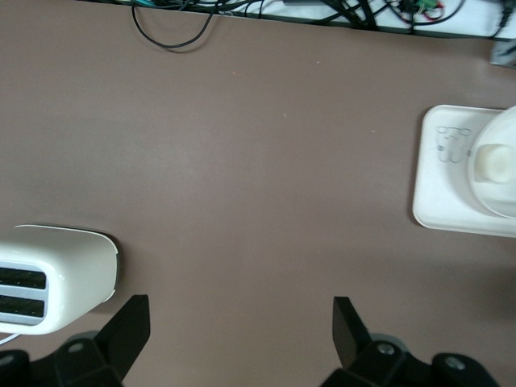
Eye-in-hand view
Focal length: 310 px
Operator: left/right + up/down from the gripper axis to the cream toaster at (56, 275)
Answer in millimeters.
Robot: 278 mm left; 72 mm down
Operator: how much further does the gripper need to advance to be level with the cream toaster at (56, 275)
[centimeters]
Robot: approximately 26.8 cm
